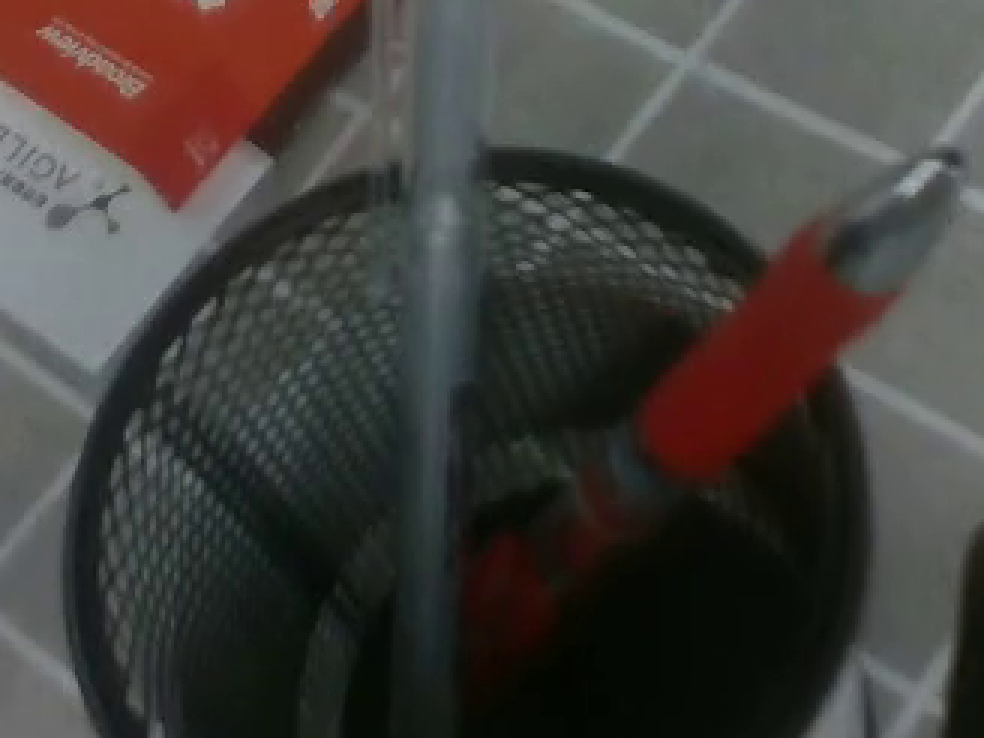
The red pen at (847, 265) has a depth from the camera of 168 millimeters.
